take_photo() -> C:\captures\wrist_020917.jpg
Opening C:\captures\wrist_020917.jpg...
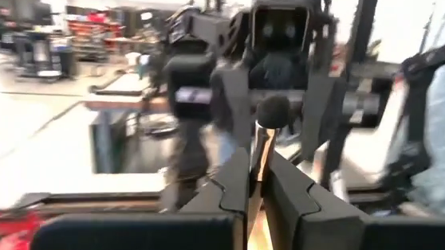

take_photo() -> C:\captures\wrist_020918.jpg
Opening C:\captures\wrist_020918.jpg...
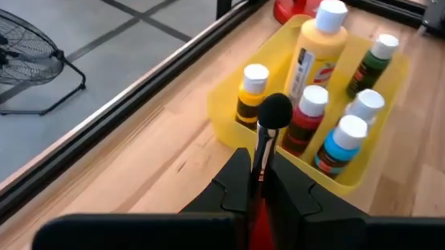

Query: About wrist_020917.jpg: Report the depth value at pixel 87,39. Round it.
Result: 4.8 meters
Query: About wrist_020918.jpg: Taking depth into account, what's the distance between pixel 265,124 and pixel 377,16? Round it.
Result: 0.6 meters
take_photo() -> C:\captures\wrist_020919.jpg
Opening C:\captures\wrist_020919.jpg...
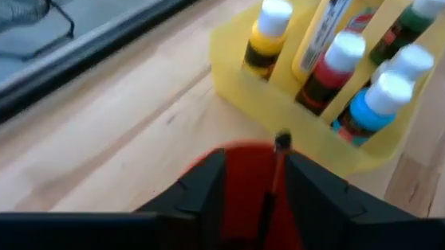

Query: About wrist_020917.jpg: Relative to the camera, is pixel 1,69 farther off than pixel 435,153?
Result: Yes
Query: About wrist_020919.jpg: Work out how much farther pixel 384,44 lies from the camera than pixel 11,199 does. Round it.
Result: 0.1 meters
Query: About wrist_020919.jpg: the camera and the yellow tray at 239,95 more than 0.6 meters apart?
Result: No
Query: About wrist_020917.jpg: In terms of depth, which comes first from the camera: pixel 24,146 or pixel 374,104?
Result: Pixel 374,104
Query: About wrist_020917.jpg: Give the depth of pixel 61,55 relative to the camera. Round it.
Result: 4.9 meters
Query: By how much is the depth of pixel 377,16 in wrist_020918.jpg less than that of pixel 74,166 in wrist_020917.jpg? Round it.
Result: 1.8 meters
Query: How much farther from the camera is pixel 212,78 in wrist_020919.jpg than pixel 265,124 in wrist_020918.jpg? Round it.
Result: 0.2 meters
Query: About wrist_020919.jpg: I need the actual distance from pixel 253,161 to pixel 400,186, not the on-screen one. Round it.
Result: 0.2 meters
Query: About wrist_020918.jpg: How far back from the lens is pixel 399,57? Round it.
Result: 0.4 meters
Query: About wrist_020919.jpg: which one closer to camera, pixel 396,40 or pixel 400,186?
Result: Pixel 400,186
